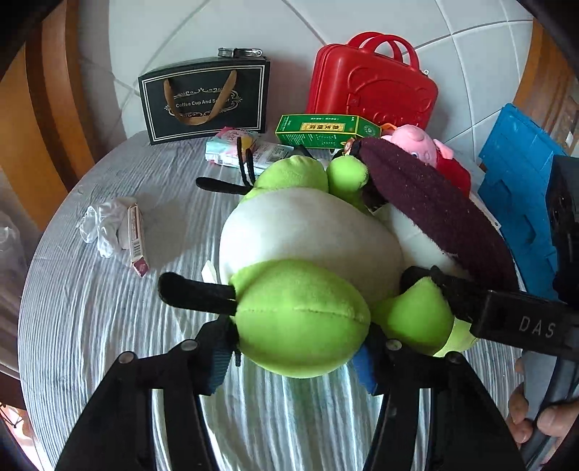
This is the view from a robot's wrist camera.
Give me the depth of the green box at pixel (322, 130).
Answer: about 36.3 centimetres
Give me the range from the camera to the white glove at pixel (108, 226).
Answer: about 24.9 centimetres
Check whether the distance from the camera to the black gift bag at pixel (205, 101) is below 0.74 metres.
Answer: yep
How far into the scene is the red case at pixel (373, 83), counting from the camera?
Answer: about 33.4 centimetres
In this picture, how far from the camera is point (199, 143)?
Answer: about 42.6 centimetres
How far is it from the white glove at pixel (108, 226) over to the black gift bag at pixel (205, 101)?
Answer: about 31.0 centimetres
